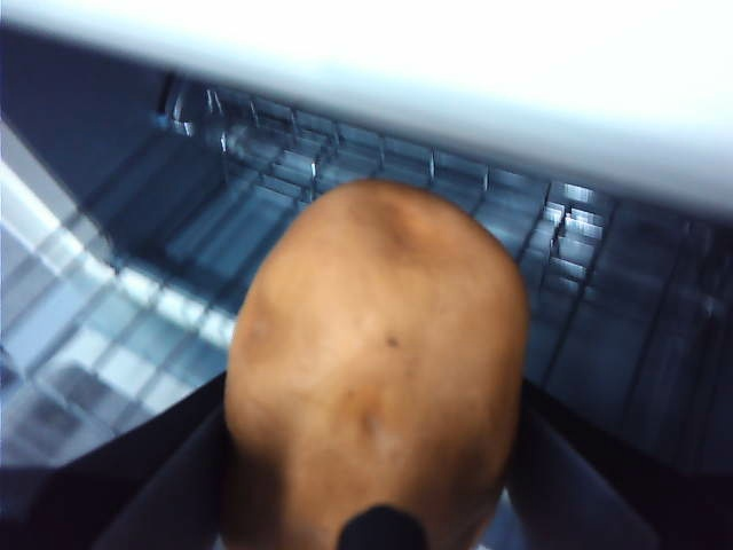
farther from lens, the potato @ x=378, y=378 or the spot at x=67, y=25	the spot at x=67, y=25
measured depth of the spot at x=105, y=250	0.260 meters
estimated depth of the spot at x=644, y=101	0.069 meters
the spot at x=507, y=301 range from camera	0.094 meters
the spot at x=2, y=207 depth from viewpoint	0.235 meters
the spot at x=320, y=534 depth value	0.084 meters
